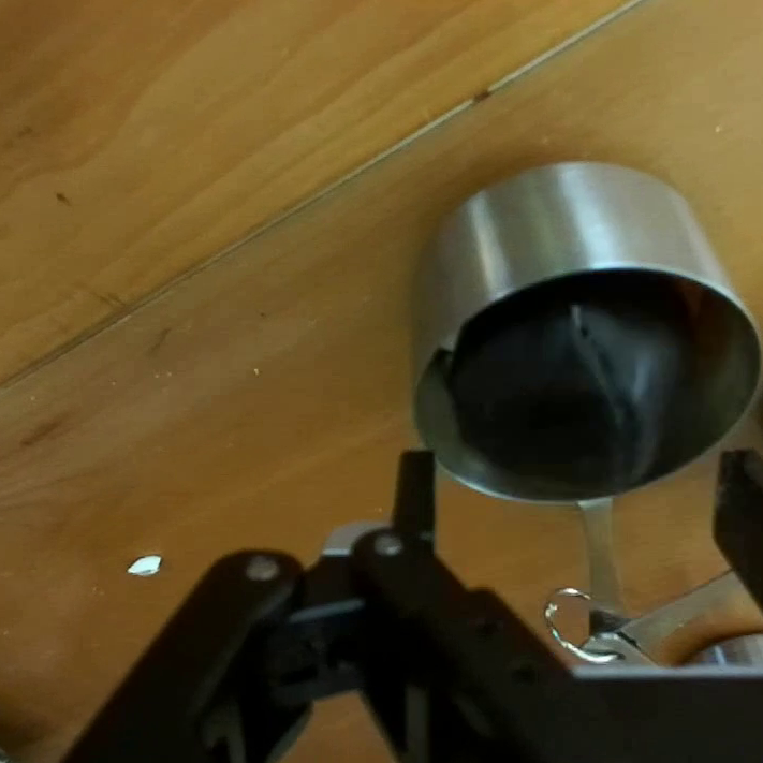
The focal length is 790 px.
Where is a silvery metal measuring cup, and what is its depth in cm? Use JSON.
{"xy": [575, 219], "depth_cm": 18.1}
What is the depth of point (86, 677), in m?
0.35
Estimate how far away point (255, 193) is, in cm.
20.3
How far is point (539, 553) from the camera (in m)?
0.30
